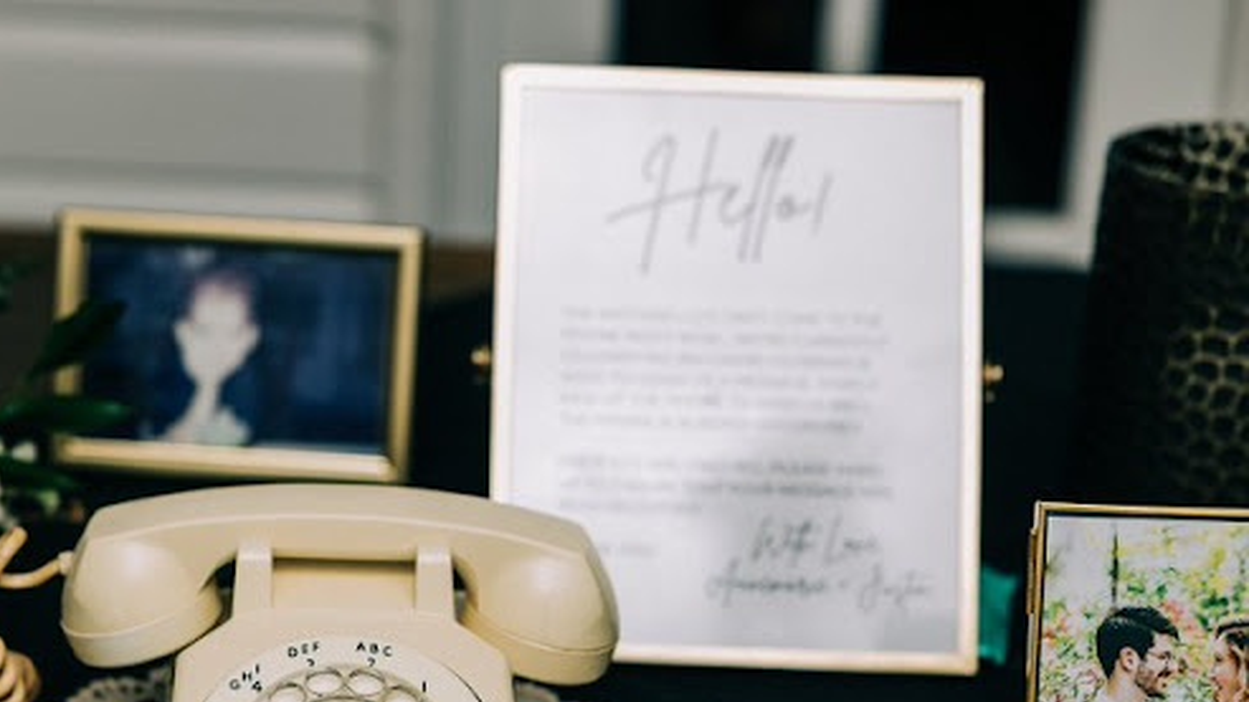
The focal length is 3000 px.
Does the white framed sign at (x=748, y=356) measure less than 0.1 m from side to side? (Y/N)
N
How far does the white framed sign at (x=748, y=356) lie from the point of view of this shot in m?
1.33
